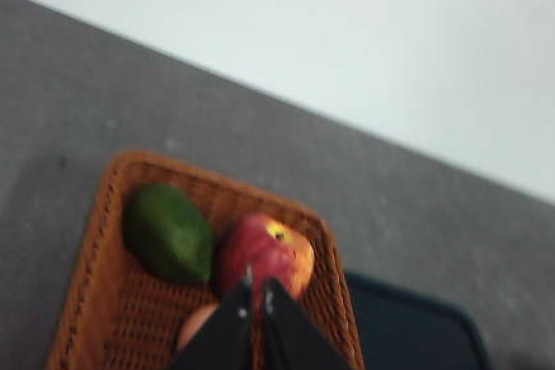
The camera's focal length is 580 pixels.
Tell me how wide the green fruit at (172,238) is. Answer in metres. 0.066
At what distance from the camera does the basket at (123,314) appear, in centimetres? 39.6
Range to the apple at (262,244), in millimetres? 410
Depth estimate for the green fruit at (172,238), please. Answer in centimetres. 41.0
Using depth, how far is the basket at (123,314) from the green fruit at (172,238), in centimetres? 6.0
